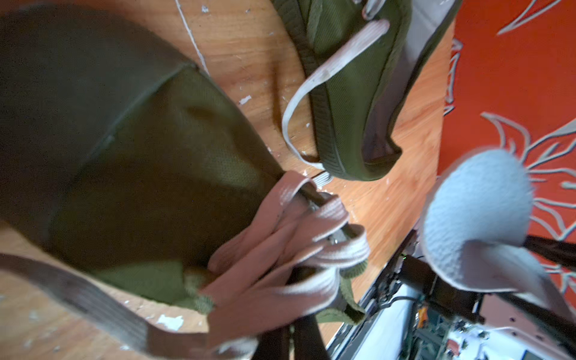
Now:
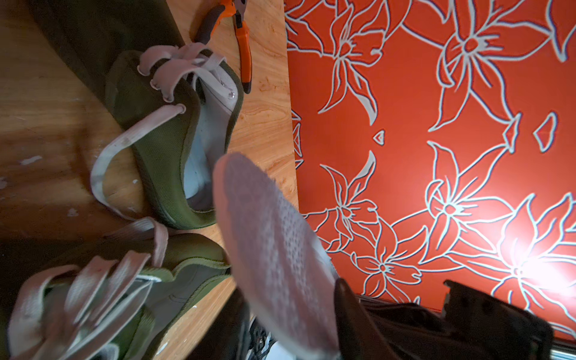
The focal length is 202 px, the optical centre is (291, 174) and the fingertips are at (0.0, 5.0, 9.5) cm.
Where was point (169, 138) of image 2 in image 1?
[364, 70]
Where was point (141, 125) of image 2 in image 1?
[343, 52]
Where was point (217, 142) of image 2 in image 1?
[396, 78]
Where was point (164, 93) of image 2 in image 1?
[368, 6]
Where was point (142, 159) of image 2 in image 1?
[328, 98]
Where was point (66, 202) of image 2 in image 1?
[265, 142]
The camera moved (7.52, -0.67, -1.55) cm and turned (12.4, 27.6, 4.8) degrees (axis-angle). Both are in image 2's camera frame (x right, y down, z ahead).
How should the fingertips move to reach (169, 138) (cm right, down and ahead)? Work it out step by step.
Match in image 1: (364, 70)
Lens distortion: small
Corrected for the turn = (364, 70) rotated by (-12.4, -27.6, -4.8) degrees = (256, 123)
Shift in x = 256 − 169 = 87 px
Pixels from centre = 256 − 291 = -35 px
Depth = (focal length × move right − pixels from centre × move ahead) ÷ shift = (202 × 7.52 − (-35) × (-1.55)) ÷ 87 = (1519.04 − 54.25) ÷ 87 = 1464.79 ÷ 87 = 16.8 cm
Right of the camera ≈ -10.1 cm
Down from the camera ≈ -2.8 cm
From the fingertips = (right, down, depth) − fingertips = (-10.1, -2.8, 16.8) − (0.0, 5.0, 9.5) = (-10.1, -7.8, 7.3) cm
Would closing now pinch that exact spot? no
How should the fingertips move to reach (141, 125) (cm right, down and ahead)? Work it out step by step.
Match in image 1: (343, 52)
Lens distortion: small
Corrected for the turn = (343, 52) rotated by (-12.4, -27.6, -4.8) degrees = (235, 106)
Shift in x = 235 − 141 = 94 px
Pixels from centre = 235 − 291 = -56 px
Depth = (focal length × move right − pixels from centre × move ahead) ÷ shift = (202 × 7.52 − (-56) × (-1.55)) ÷ 94 = (1519.04 − 86.8) ÷ 94 = 1432.24 ÷ 94 = 15.2 cm
Right of the camera ≈ -11.3 cm
Down from the camera ≈ -3.4 cm
From the fingertips = (right, down, depth) − fingertips = (-11.3, -3.4, 15.2) − (0.0, 5.0, 9.5) = (-11.3, -8.4, 5.7) cm
Would closing now pinch that exact spot? no
